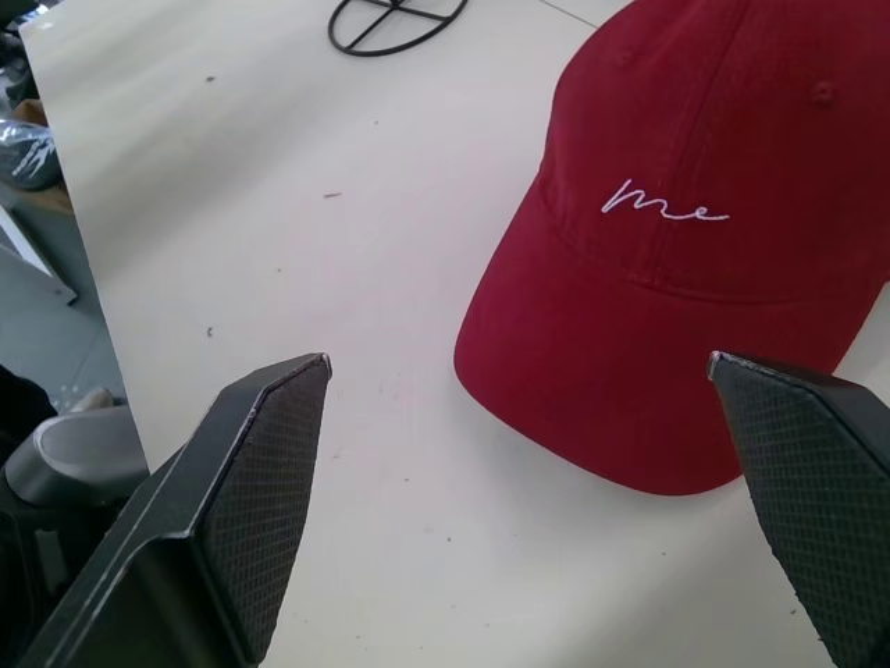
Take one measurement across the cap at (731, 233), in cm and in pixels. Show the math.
Physical size ≈ 13.5 cm
Edges: (544, 158), (879, 292)
Size in the image = √((879 - 544)² + (292 - 158)²) = 361 px
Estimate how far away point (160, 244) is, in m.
0.376
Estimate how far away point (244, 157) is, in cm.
40.1
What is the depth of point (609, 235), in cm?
19.5
